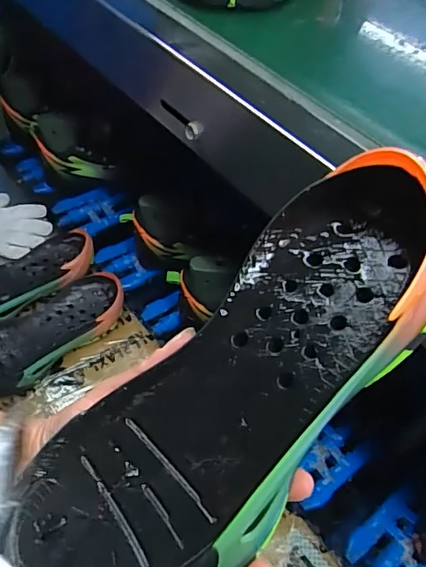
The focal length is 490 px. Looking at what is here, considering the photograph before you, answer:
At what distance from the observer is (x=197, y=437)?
23.6cm

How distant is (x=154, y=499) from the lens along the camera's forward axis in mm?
234

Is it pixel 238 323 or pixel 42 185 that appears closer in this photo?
pixel 238 323

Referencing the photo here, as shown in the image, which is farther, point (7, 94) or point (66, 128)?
point (7, 94)

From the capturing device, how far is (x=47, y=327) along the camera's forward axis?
2.162 feet

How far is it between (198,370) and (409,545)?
1.630 feet

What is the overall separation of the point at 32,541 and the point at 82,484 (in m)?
0.035

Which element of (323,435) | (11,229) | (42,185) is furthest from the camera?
(42,185)

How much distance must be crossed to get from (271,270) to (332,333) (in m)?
0.045

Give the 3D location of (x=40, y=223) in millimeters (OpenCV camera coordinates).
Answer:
(-281, -96, 795)

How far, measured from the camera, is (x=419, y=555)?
0.577 m

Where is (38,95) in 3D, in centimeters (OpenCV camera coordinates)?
(-33.1, -35.4, 93.7)

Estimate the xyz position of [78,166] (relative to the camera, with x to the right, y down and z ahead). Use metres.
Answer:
(-0.240, -0.207, 0.876)

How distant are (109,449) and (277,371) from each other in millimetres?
99

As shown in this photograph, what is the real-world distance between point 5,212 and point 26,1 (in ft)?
1.002

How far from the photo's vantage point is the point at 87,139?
2.785 feet

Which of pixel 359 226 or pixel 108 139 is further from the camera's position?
pixel 108 139

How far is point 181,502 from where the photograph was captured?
0.229 meters

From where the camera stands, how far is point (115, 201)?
90.0cm

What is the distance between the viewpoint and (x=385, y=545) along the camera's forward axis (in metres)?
0.584

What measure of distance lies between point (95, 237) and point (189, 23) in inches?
18.12

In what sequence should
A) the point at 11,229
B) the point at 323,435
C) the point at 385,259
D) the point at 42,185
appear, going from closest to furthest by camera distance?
the point at 385,259
the point at 323,435
the point at 11,229
the point at 42,185

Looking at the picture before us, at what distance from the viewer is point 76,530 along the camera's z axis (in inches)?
9.24
